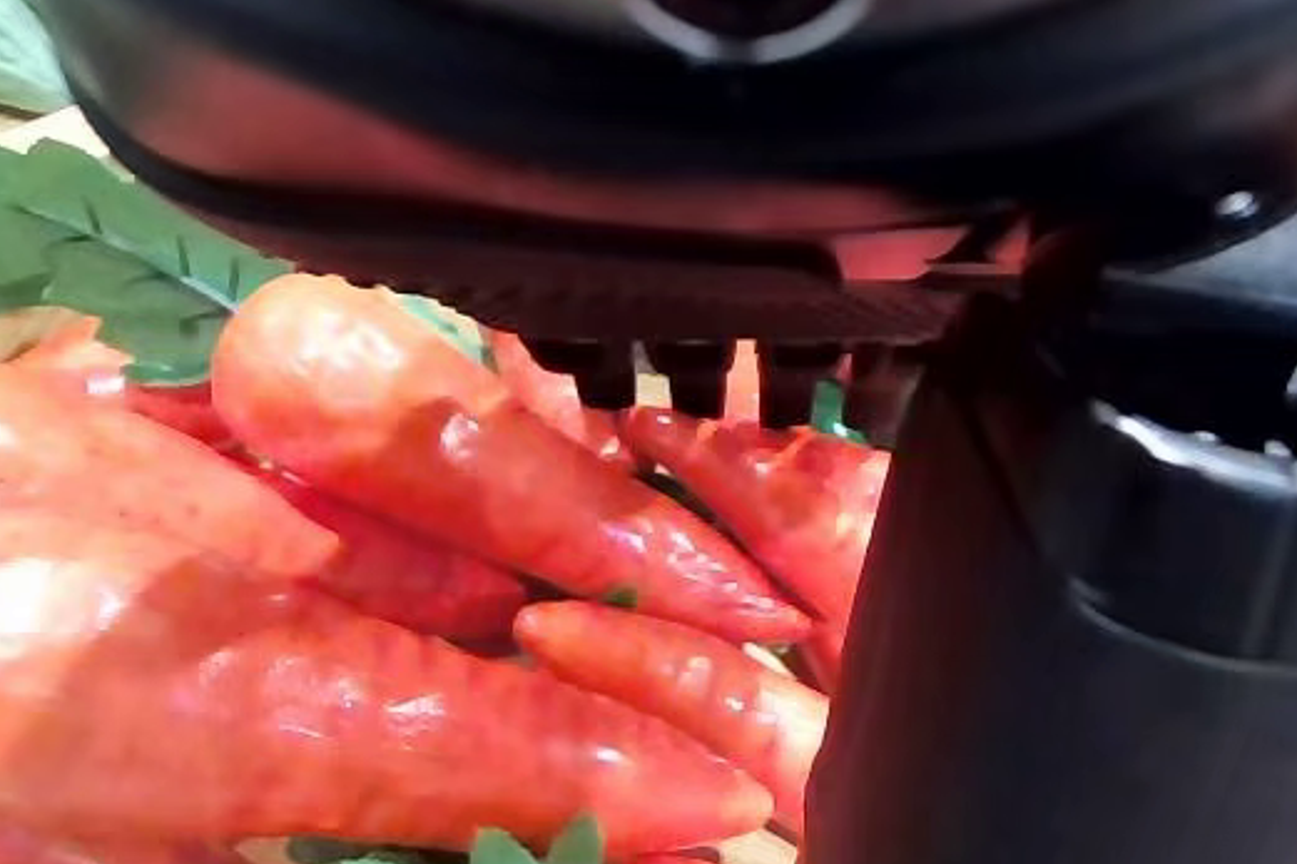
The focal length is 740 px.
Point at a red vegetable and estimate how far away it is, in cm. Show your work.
Position in the image: (337, 384)
Opposite edges: (231, 319), (779, 641)
Apparent size = sqrt((779 - 231)^2 + (641 - 319)^2) = 636 px
True size ≈ 12.2 cm
Depth = focal length * true size / apparent size = 740 * 12.2 / 636 = 14.2 cm
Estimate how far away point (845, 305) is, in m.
0.07
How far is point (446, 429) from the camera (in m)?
0.14
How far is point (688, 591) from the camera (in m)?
0.15
